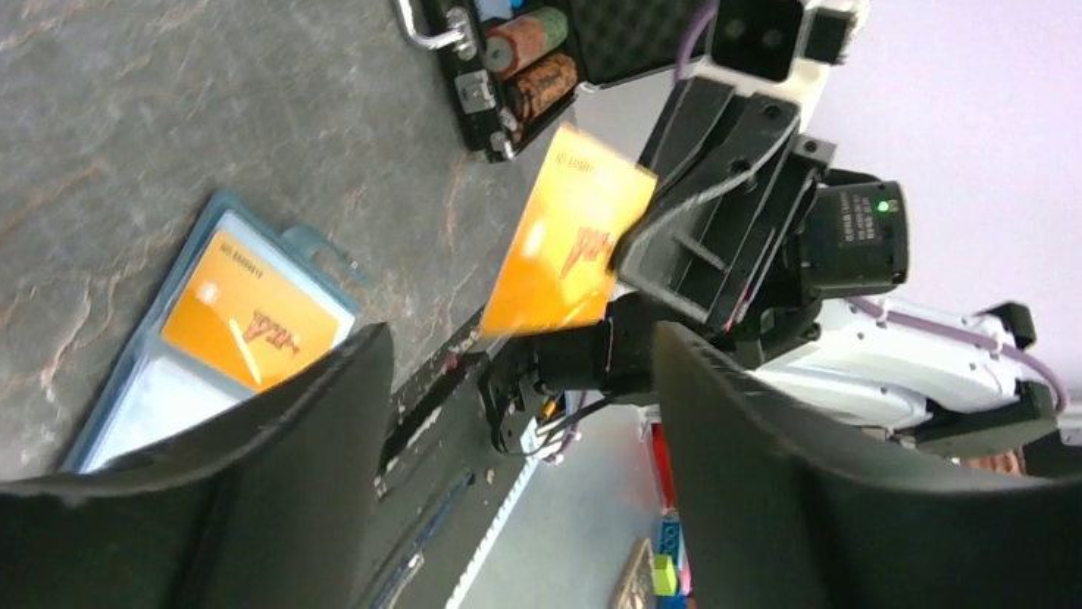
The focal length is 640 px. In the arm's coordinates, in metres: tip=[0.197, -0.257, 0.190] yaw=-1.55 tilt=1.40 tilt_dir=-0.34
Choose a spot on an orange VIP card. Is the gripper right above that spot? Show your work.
Orange VIP card: pixel (249, 322)
Going straight down, the gripper lands at: (70, 376)
Gap right in the picture: about 0.065 m
Gap up in the picture: about 0.030 m
Picture right, in the arm's axes = (cos(yaw), sin(yaw)) = (cos(-1.55), sin(-1.55)) = (0.021, -1.000)
Picture up, in the arm's axes = (-sin(yaw), cos(yaw)) = (1.000, 0.021)
Move = gap right * picture right + gap up * picture up = 0.065 * (0.021, -1.000) + 0.030 * (1.000, 0.021) = (0.031, -0.064) m
Target = tip + move = (0.197, -0.257) + (0.031, -0.064) = (0.228, -0.321) m
Length of the move = sqrt(0.031^2 + (-0.064)^2) = 0.071 m
Lined up (within 0.02 m)? 0.071 >= 0.02, so no
